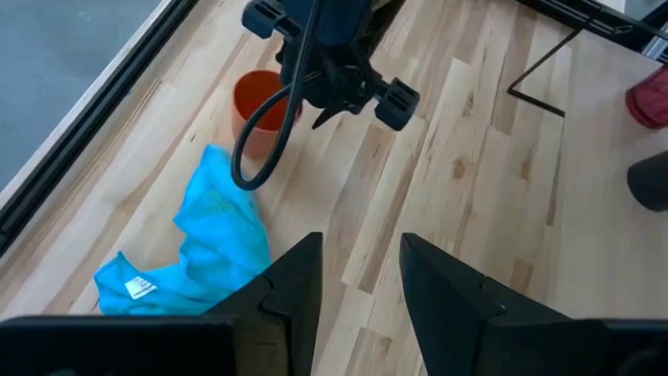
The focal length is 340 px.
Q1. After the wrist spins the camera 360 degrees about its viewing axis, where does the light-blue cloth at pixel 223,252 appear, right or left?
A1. Left

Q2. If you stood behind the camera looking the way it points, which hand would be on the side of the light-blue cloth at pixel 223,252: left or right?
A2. Left

